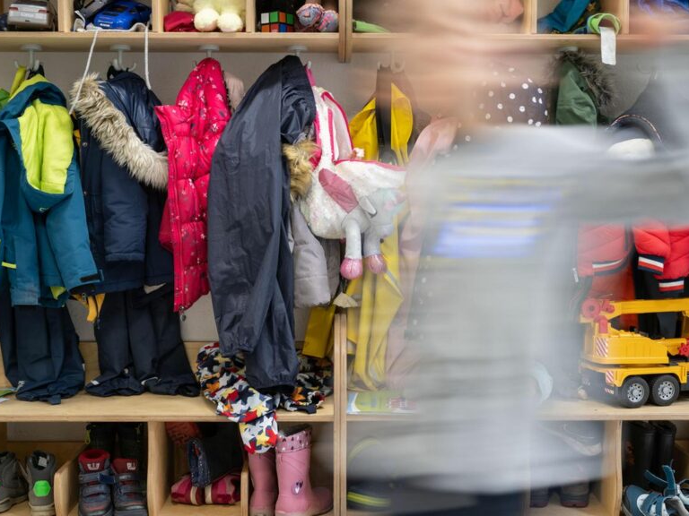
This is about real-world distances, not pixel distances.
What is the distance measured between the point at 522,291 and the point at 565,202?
106 mm

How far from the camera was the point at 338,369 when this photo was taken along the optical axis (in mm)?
1972

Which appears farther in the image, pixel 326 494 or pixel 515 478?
pixel 326 494

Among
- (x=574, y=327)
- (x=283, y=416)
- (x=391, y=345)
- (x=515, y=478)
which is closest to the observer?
(x=515, y=478)

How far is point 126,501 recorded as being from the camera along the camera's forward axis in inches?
81.1

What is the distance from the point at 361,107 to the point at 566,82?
2.09 ft

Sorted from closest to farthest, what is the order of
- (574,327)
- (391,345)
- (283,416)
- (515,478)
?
1. (515,478)
2. (391,345)
3. (574,327)
4. (283,416)

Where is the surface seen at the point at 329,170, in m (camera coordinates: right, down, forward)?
(-0.04, -0.23, 1.88)

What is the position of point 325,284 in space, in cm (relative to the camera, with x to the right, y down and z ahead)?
(-5, 8, 201)

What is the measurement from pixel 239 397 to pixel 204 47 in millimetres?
1061

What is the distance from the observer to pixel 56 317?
2194 millimetres

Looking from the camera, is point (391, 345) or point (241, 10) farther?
point (241, 10)

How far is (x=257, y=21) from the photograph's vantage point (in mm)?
2096

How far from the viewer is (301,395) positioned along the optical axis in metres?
2.06

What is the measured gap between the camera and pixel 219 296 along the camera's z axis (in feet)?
6.42

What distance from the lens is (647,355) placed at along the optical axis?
2.08 m

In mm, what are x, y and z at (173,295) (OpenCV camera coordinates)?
(-535, 117, 2205)

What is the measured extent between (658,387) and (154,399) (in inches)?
58.9

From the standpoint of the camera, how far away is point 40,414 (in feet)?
6.55

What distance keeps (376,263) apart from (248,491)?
2.93 ft

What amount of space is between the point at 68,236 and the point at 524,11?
1423 mm

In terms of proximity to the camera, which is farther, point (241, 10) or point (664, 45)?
point (241, 10)

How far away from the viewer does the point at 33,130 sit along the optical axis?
6.54 feet
